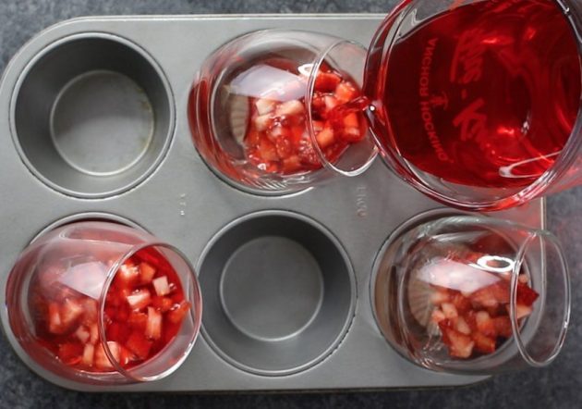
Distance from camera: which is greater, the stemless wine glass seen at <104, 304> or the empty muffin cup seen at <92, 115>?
empty muffin cup
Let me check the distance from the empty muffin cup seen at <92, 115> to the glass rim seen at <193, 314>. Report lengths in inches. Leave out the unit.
6
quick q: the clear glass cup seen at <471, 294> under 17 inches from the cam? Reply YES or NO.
NO.
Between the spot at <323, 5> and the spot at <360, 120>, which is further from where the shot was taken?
spot at <323, 5>
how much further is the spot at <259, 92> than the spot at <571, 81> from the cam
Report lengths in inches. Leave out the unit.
3
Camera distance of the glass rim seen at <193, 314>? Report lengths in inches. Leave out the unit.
22
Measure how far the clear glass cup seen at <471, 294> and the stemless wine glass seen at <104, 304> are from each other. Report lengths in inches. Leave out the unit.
7
